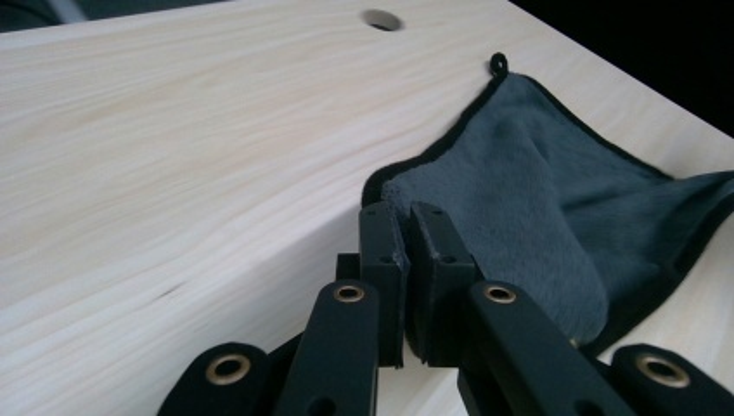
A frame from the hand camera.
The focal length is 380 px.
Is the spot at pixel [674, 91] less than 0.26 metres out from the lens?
Nope.
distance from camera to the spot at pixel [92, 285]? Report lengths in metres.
About 0.187 metres.
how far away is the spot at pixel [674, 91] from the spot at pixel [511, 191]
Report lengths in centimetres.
About 44.2 centimetres.
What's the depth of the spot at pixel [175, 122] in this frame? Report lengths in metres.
About 0.265 metres.
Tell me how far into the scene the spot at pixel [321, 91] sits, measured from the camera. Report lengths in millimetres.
About 325 millimetres.
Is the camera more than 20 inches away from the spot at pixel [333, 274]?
Nope.
